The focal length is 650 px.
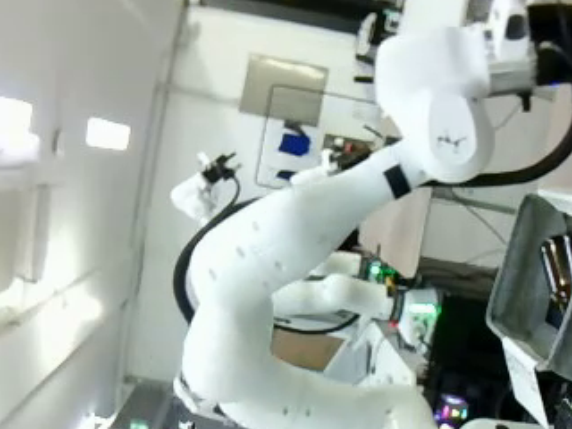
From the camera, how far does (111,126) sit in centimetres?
441.1

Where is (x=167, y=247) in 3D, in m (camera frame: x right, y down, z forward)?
(-1.036, 0.275, 5.611)

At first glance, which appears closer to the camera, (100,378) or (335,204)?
(335,204)

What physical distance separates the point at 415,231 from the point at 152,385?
13.517 ft

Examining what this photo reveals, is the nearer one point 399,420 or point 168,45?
point 399,420

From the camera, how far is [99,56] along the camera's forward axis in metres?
3.906

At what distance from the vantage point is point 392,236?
227.1cm

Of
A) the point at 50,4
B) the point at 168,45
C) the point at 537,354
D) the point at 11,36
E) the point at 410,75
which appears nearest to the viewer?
the point at 410,75

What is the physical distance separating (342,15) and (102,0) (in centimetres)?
259.2

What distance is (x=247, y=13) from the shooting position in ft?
18.733

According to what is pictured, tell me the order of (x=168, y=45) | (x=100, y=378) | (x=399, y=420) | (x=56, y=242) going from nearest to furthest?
(x=399, y=420), (x=56, y=242), (x=100, y=378), (x=168, y=45)

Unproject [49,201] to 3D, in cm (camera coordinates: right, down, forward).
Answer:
(-128.3, -9.1, 338.3)

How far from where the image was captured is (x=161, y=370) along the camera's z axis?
5586 mm

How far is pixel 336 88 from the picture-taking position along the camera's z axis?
18.681ft

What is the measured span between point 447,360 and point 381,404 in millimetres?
1111

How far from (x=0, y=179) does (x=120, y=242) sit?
2303 millimetres

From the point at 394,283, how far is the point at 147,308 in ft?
12.764

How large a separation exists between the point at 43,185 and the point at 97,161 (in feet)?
3.109

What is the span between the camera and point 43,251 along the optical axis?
341.1 cm

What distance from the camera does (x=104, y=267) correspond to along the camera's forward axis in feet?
15.505

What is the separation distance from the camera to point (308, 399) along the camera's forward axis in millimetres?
825

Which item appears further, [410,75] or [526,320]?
[526,320]

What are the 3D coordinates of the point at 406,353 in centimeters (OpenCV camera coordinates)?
(38.4, 44.2, 203.0)
